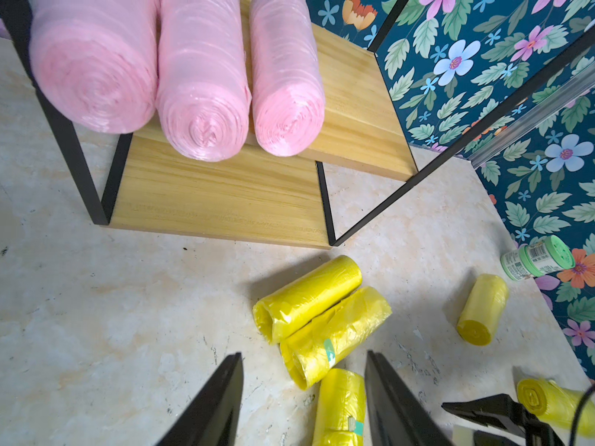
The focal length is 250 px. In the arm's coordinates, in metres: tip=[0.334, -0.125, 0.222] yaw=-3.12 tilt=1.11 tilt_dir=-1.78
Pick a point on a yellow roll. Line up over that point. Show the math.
Yellow roll: pixel (289, 307)
Going straight down, the gripper lands at: (222, 389)
Offset right in the picture: about 0.050 m
Offset up in the picture: about 0.070 m
Picture right, in the arm's axes = (cos(yaw), sin(yaw)) = (cos(-3.12), sin(-3.12)) = (-1.000, -0.022)
Picture up, in the arm's axes = (-sin(yaw), cos(yaw)) = (0.022, -1.000)
Move = offset right * picture right + offset up * picture up = 0.050 * (-1.000, -0.022) + 0.070 * (0.022, -1.000) = (-0.048, -0.071) m
Target = tip + move = (0.334, -0.125) + (-0.048, -0.071) = (0.286, -0.196) m
Length of the move = sqrt((-0.048)^2 + (-0.071)^2) = 0.086 m
Lined up before moving (within 0.02 m)? 0.086 >= 0.02, so no
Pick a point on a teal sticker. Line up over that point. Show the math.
Teal sticker: pixel (326, 342)
Going straight down, the gripper lands at: (222, 389)
Offset right in the picture: about 0.094 m
Offset up in the picture: about 0.039 m
Picture right, in the arm's axes = (cos(yaw), sin(yaw)) = (cos(-3.12), sin(-3.12)) = (-1.000, -0.022)
Picture up, in the arm's axes = (-sin(yaw), cos(yaw)) = (0.022, -1.000)
Move = offset right * picture right + offset up * picture up = 0.094 * (-1.000, -0.022) + 0.039 * (0.022, -1.000) = (-0.093, -0.041) m
Target = tip + move = (0.334, -0.125) + (-0.093, -0.041) = (0.241, -0.166) m
Length of the move = sqrt((-0.093)^2 + (-0.041)^2) = 0.102 m
Lined up before moving (within 0.02 m)? 0.102 >= 0.02, so no
